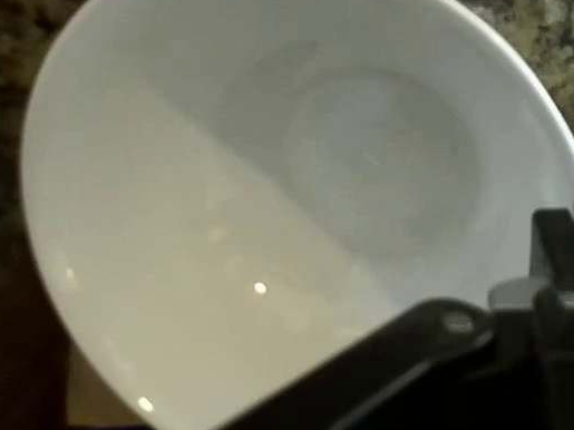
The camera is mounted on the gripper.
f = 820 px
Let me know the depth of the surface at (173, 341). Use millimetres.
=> roughly 206 mm
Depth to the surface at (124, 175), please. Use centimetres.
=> roughly 19.3 cm
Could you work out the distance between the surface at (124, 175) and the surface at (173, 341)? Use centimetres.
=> roughly 4.2 cm
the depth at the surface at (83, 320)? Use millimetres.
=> roughly 198 mm
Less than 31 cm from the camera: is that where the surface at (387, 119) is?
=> yes
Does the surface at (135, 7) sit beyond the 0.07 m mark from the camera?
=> yes
